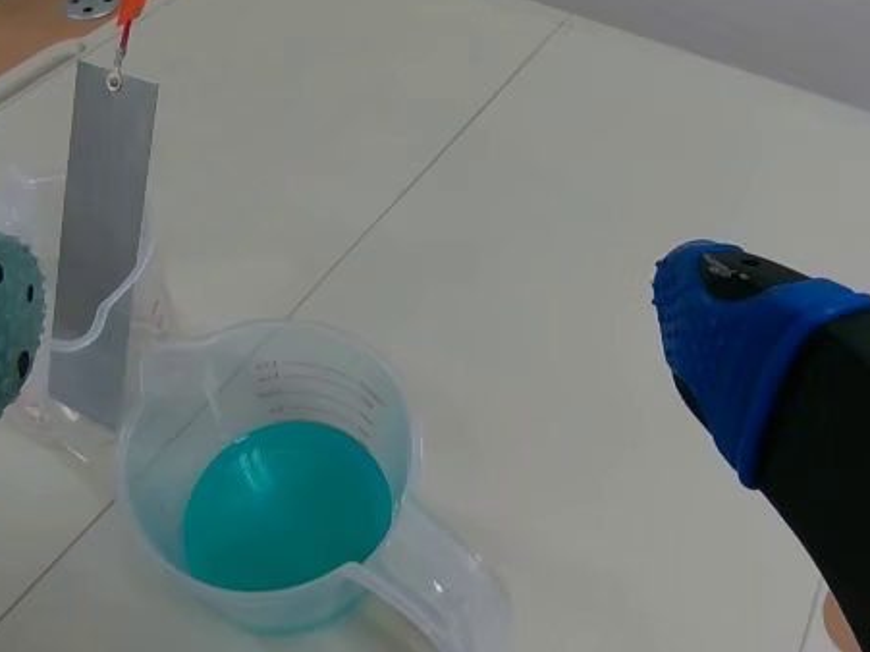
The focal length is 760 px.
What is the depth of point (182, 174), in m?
0.444
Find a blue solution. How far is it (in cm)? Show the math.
Position in the image: (286, 504)
Opposite edges: (182, 538), (380, 472)
Apparent size = sqrt((380 - 182)**2 + (538 - 472)**2) = 209 px
Physical size ~ 7.8 cm
Distance from the camera = focal length * physical size / apparent size = 760 * 7.8 / 209 = 28.4 cm
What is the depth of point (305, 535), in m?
0.288
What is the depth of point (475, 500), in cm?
32.3
